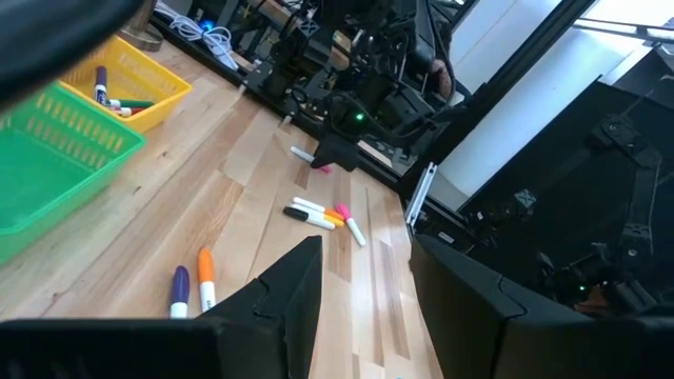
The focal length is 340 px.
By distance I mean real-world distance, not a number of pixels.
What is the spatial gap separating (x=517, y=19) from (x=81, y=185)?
4.179 m

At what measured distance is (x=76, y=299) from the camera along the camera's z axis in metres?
0.240

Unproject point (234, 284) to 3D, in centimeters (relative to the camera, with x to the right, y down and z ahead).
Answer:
(-10.3, 9.0, 33.4)

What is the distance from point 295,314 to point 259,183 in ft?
1.428

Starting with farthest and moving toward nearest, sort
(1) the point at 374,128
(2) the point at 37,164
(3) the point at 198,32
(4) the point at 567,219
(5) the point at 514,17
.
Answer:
(5) the point at 514,17 > (4) the point at 567,219 > (3) the point at 198,32 > (1) the point at 374,128 > (2) the point at 37,164

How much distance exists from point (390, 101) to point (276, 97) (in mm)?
289

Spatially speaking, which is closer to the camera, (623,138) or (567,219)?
(623,138)

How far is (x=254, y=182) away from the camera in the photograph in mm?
481

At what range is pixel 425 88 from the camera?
578mm

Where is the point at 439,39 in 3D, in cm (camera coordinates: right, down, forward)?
(15.9, -24.3, 53.8)

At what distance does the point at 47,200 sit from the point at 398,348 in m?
0.384

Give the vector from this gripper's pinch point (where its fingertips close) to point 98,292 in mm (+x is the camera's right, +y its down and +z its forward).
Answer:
(-190, 55, 143)

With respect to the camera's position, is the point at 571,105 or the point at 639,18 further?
the point at 639,18

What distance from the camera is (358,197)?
65.9 centimetres

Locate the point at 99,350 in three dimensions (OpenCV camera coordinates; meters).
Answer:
(-0.025, 0.017, 0.035)

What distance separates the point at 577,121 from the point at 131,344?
3.143 meters

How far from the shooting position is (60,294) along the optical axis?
0.777 ft

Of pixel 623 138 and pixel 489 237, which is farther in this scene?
pixel 489 237

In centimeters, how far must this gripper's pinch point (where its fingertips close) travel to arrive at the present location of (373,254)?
43.5

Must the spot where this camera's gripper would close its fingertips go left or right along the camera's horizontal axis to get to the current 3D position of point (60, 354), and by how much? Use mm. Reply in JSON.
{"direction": "left", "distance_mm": 39}

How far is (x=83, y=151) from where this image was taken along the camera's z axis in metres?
0.315

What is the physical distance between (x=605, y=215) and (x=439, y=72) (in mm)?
2115

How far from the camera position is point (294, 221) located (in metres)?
0.472

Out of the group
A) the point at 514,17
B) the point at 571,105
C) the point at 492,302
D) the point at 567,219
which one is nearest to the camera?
the point at 492,302

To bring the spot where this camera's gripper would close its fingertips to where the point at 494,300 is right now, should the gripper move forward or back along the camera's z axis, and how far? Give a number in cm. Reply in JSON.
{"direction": "back", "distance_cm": 4.5}

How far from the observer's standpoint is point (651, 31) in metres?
2.820

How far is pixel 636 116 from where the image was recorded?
7.001 ft
